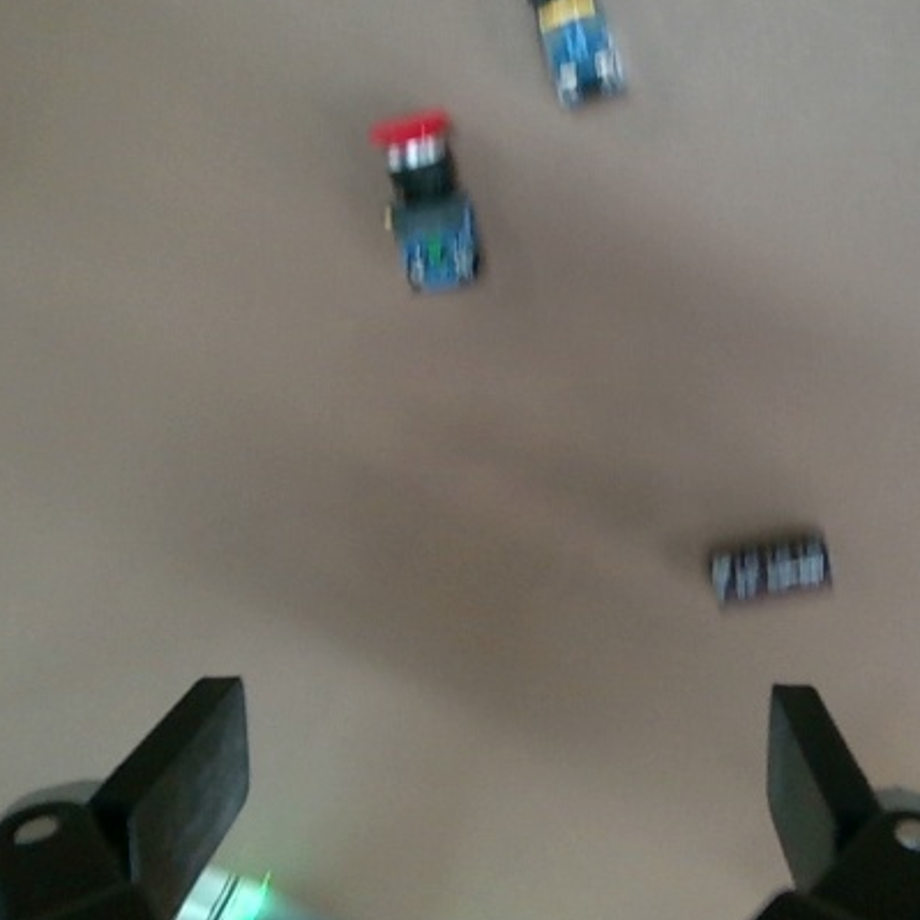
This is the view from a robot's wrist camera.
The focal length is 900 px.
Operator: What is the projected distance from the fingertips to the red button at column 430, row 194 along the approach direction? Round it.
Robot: That'd be 27 centimetres.
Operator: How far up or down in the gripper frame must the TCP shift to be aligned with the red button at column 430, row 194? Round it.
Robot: You'd move 12 centimetres up.
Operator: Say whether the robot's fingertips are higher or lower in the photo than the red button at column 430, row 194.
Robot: The robot's fingertips are lower in the photo.
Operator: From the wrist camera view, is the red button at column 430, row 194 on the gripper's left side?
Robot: yes
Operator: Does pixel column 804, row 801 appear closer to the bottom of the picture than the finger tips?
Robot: Yes.
